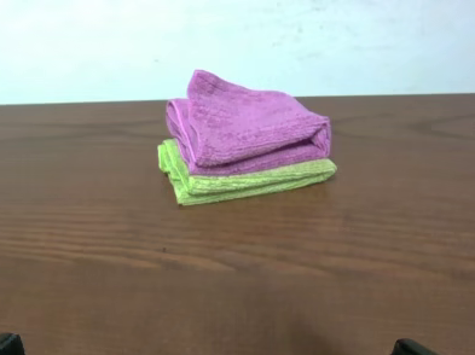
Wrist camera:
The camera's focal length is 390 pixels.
How big is the purple terry cloth at (245, 132) along its longest side? Round it. 6 inches.
